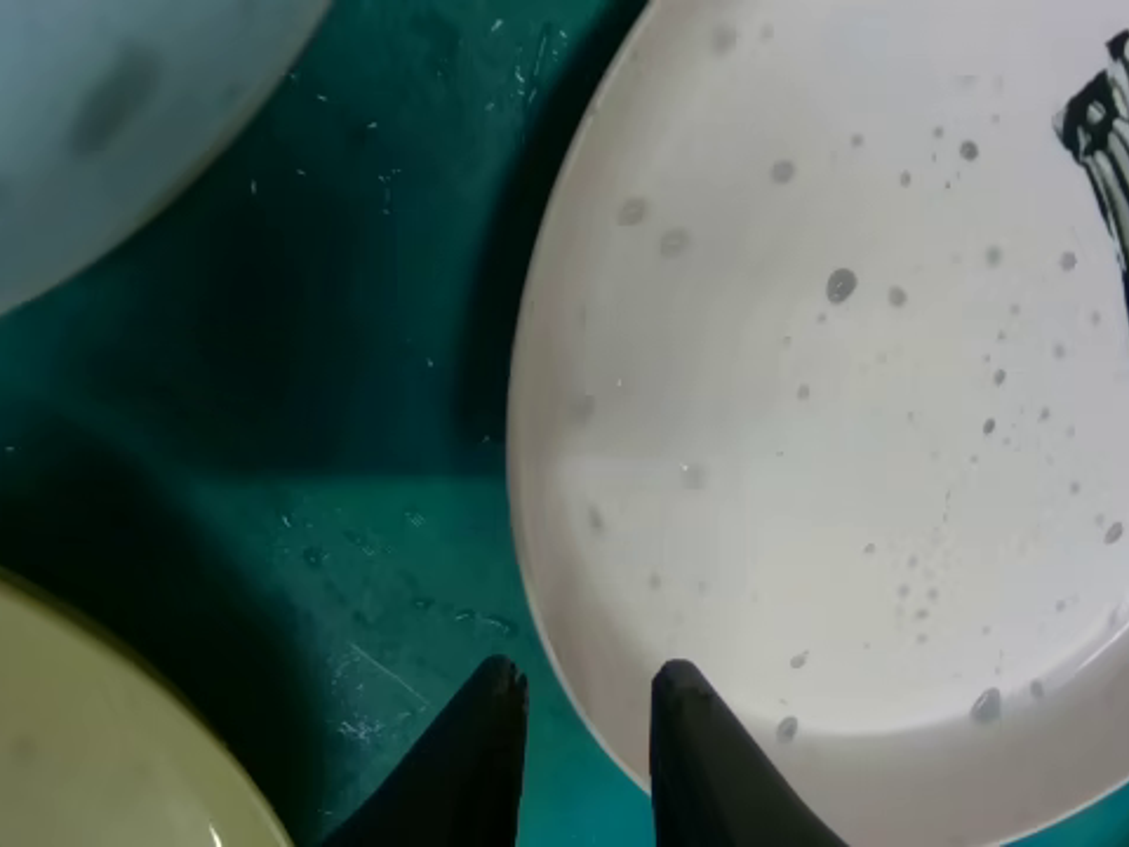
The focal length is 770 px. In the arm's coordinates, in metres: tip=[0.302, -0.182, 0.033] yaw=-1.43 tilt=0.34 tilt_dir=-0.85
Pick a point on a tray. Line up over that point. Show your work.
Tray: at (375, 403)
Where the gripper would land: (529, 586)
Gap right in the picture ≈ -0.022 m
Gap up in the picture ≈ 0.030 m
Picture right, in the arm's axes = (cos(yaw), sin(yaw)) = (cos(-1.43), sin(-1.43)) = (0.140, -0.990)
Picture up, in the arm's axes = (-sin(yaw), cos(yaw)) = (0.990, 0.140)
Move = gap right × picture right + gap up × picture up = -0.022 × (0.140, -0.990) + 0.030 × (0.990, 0.140) = (0.027, 0.026) m
New position = tip + move = (0.302, -0.182) + (0.027, 0.026) = (0.329, -0.156) m
Length of the move = √(0.027² + 0.026²) = 0.037 m
Lined up to begin with (within 0.02 m)? 0.037 ≥ 0.02, so no
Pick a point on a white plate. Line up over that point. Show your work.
White plate: at (894, 403)
Where the gripper would land: (529, 586)
Gap right in the picture ≈ 0.069 m
Gap up in the picture ≈ 0.026 m
Picture right, in the arm's axes = (cos(yaw), sin(yaw)) = (cos(-1.43), sin(-1.43)) = (0.140, -0.990)
Picture up, in the arm's axes = (-sin(yaw), cos(yaw)) = (0.990, 0.140)
Move = gap right × picture right + gap up × picture up = 0.069 × (0.140, -0.990) + 0.026 × (0.990, 0.140) = (0.035, -0.065) m
New position = tip + move = (0.302, -0.182) + (0.035, -0.065) = (0.337, -0.247) m
Length of the move = √(0.035² + (-0.065)²) = 0.074 m
Lined up to begin with (within 0.02 m)? 0.074 ≥ 0.02, so no
